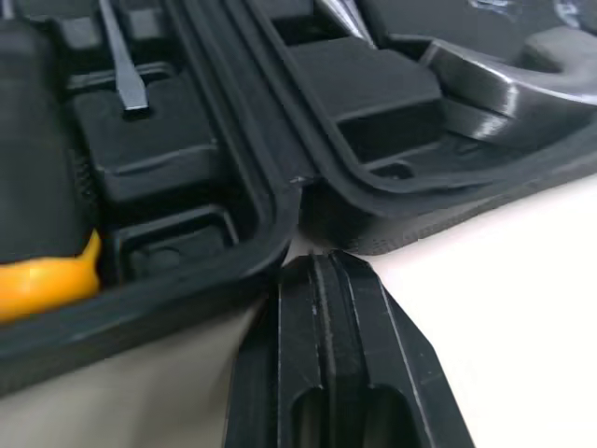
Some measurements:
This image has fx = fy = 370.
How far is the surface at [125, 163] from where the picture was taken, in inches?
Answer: 3.2 in.
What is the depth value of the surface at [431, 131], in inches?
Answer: Estimated at 4.3 in.
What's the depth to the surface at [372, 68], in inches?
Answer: It's roughly 4.1 in from the lens.
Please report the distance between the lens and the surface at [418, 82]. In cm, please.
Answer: Roughly 10.4 cm.
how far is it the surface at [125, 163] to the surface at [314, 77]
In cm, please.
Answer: About 5.3 cm.
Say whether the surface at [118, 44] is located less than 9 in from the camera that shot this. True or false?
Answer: True.
